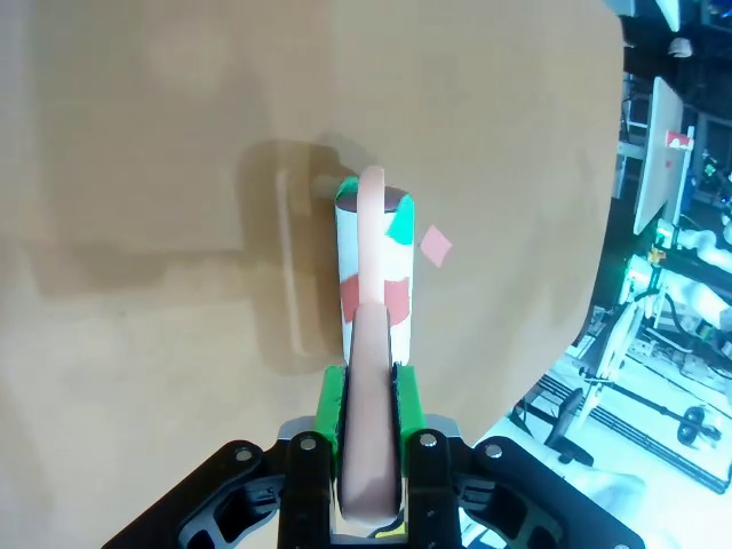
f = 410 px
Between the point at (x=253, y=491) and the point at (x=70, y=525), the lens is nearest to the point at (x=253, y=491).
In camera coordinates, the point at (x=392, y=154) has a depth of 23.9 cm.
The point at (x=520, y=302) is at a depth of 45.7 cm.
The point at (x=554, y=419) sits 226.8 cm from the camera.
The point at (x=606, y=325) is at a depth of 158.5 cm.
The distance between the camera and the point at (x=569, y=293) comes out to 59.8 cm.
